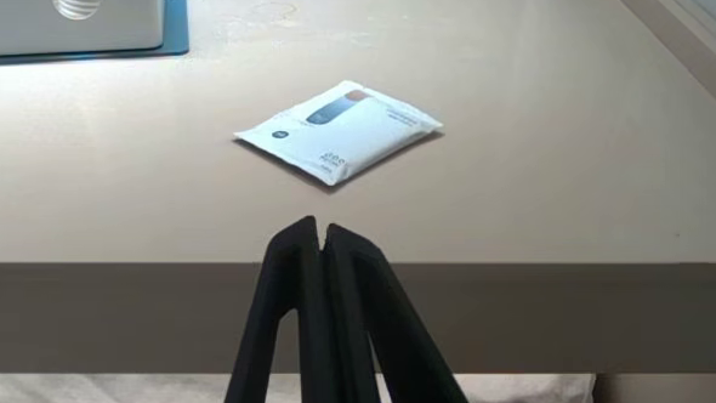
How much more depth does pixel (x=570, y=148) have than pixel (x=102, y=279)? I'd say 0.138 m.
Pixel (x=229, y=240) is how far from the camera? Its depth is about 0.468 m.
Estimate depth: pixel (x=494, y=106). It's roughly 0.635 m from the lens.
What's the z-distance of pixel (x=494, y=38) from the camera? Looks like 0.746 m.
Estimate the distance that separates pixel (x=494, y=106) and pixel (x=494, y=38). My estimate is 0.134 m.
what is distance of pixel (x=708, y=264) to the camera About 0.485 m.
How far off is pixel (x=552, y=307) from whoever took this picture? Somewhere near 0.492 m.
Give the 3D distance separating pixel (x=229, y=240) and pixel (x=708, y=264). The distance is about 0.277 m.
